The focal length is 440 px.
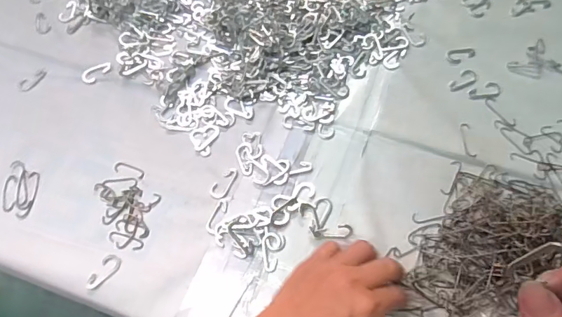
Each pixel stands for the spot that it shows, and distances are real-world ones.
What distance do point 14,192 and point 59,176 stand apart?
0.160ft

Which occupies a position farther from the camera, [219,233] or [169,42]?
[169,42]

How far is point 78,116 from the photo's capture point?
50.7 cm

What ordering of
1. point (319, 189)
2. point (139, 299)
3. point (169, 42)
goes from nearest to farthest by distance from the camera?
point (139, 299)
point (319, 189)
point (169, 42)

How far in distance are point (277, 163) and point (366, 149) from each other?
0.323ft

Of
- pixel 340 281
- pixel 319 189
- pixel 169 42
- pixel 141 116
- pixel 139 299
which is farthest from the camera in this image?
pixel 169 42

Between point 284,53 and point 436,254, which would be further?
point 284,53

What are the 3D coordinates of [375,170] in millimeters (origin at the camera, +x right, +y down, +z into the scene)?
(99, 12, 458)

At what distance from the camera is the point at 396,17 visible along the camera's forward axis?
1.800ft

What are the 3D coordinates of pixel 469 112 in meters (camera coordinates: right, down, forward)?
(0.209, -0.051, 0.483)

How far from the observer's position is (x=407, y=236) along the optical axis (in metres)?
0.42

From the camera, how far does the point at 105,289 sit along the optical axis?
0.41 m

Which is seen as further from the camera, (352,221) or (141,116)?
(141,116)

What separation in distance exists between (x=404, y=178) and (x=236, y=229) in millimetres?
182

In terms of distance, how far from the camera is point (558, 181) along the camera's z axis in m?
0.43

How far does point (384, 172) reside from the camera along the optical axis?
18.01 inches

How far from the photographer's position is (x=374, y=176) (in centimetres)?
45.5

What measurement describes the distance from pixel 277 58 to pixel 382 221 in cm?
22.5

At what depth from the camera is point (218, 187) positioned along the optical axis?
455 mm

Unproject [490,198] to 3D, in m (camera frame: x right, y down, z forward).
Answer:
(0.206, 0.039, 0.426)

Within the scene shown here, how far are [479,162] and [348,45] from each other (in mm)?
201

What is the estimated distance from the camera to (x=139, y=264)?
1.380 feet

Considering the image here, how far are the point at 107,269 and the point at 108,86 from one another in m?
0.23
